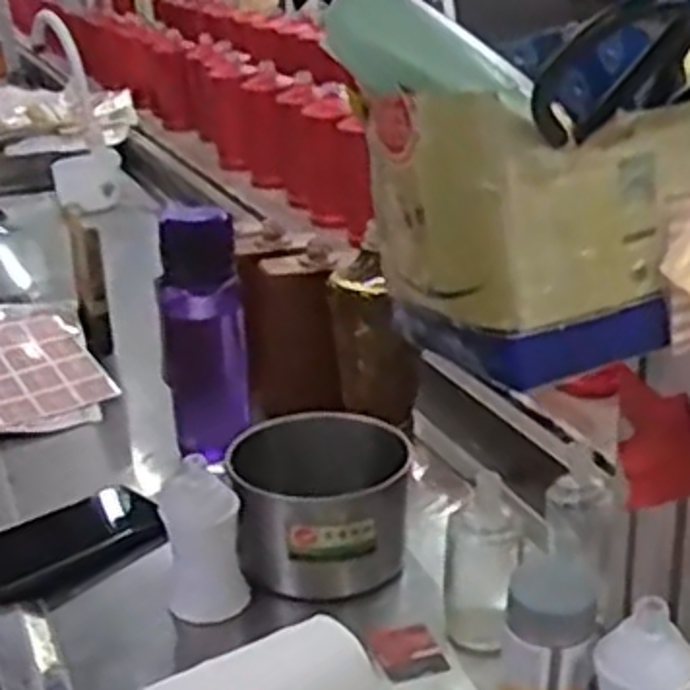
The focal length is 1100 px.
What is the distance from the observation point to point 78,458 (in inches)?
42.73

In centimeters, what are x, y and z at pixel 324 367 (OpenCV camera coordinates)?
(-2.1, 2.3, 112.4)

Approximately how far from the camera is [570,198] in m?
0.49

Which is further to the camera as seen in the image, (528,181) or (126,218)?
(126,218)

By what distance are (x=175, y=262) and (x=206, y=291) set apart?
0.04 meters

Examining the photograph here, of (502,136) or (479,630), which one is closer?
(502,136)

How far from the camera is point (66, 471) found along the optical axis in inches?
42.39

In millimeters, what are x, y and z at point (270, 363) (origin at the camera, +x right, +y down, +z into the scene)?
(-77, 19, 1128)

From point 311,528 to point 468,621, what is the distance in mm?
128

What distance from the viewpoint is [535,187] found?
48.4 cm

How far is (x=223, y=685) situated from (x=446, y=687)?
158 mm

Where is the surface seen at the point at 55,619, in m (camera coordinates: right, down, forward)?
(-0.219, 0.207, 0.814)

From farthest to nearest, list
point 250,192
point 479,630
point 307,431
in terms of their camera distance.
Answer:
point 250,192 → point 307,431 → point 479,630

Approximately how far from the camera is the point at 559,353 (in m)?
0.51

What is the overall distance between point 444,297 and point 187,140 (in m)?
1.71

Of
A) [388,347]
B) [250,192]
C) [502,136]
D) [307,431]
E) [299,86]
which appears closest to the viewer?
[502,136]

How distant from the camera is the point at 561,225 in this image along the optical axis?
0.49 metres

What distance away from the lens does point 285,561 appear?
0.79 m

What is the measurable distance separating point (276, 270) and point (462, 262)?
56.3 centimetres

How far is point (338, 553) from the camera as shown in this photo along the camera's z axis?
2.589 feet

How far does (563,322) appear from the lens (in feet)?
1.66

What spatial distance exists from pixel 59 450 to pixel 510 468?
1.444ft

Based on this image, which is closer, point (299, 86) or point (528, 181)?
point (528, 181)
